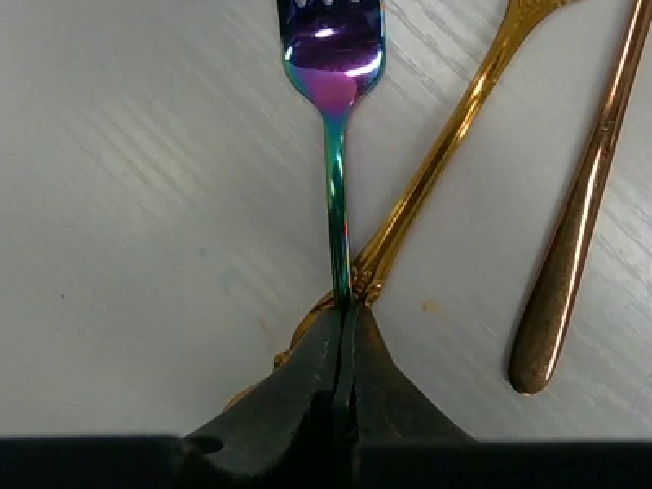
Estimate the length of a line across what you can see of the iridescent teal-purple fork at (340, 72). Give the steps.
Real size ≈ 2.1 cm
Opposite edges: (289, 79), (382, 68)
Apparent size = sqrt((382 - 289)^2 + (79 - 68)^2) = 94 px
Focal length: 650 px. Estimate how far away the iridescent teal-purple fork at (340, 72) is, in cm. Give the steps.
Depth = focal length * real size / apparent size = 650 * 2.1 / 94 = 14.5 cm
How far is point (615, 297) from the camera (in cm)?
15.0
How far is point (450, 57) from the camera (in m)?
0.145
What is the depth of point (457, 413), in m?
0.156
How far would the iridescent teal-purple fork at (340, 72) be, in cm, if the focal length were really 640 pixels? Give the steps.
Depth = focal length * real size / apparent size = 640 * 2.1 / 94 = 14.3 cm
